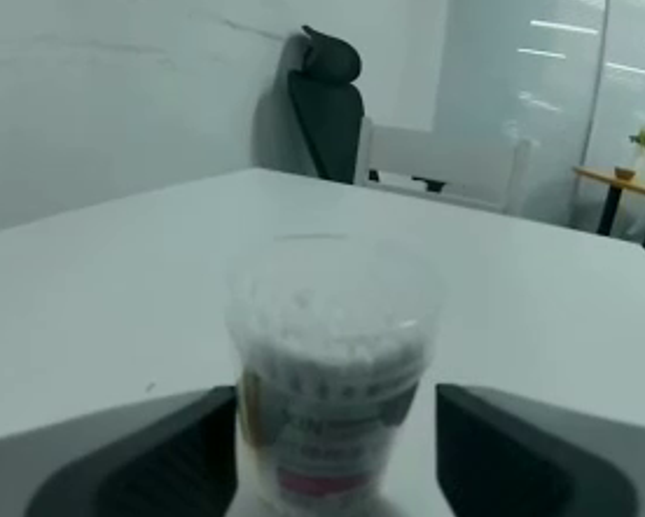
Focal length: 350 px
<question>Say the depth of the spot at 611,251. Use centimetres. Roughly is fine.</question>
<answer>34cm.</answer>
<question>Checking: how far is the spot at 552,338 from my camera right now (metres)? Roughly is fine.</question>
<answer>0.20m, roughly.</answer>
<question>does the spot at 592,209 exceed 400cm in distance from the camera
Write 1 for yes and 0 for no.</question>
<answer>0</answer>
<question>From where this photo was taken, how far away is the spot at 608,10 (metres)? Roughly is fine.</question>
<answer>About 1.60m from the camera.</answer>
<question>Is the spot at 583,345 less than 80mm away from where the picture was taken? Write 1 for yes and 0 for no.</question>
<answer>0</answer>
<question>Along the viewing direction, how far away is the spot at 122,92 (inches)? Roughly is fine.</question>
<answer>It's about 23in away.</answer>
